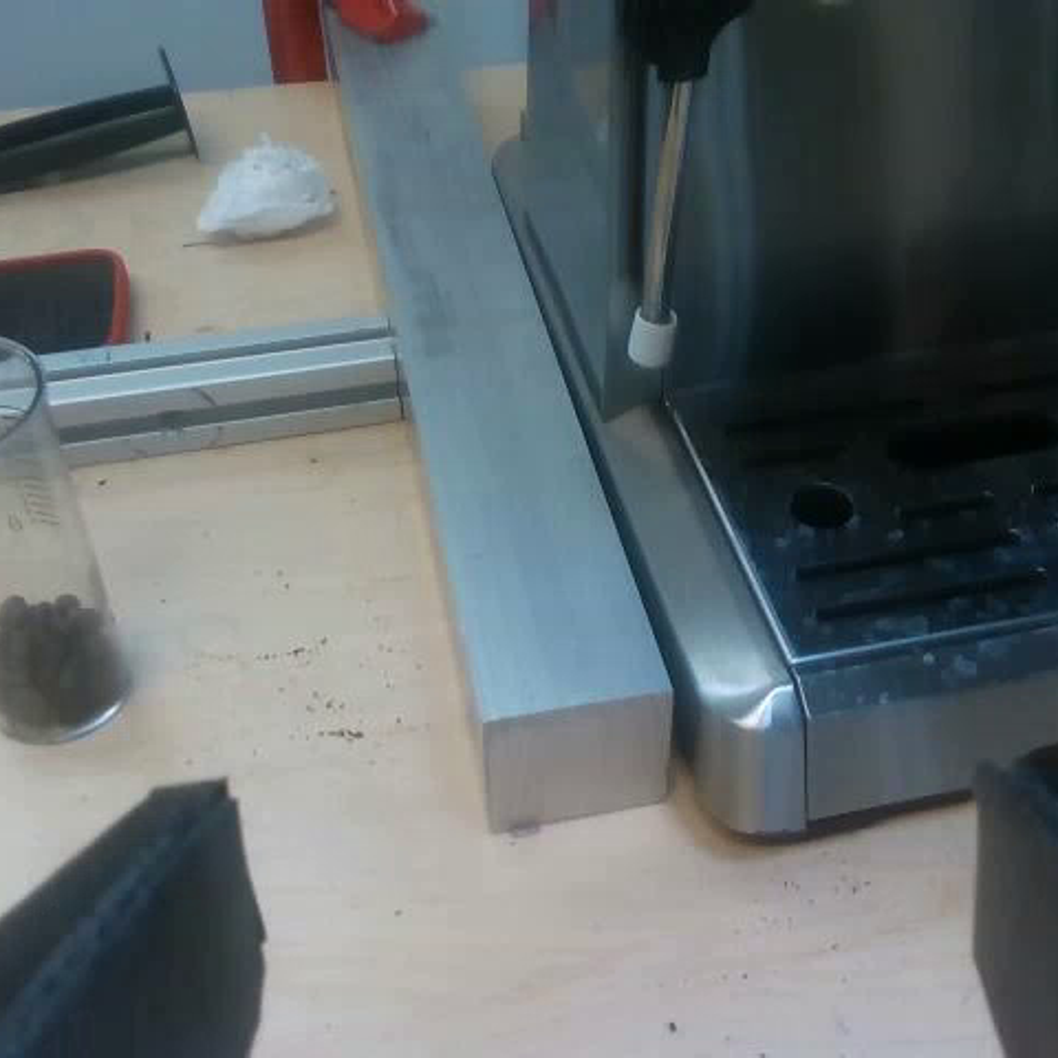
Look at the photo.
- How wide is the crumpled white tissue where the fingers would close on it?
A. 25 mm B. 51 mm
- B.
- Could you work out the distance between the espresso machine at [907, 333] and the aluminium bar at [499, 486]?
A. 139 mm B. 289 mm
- A.
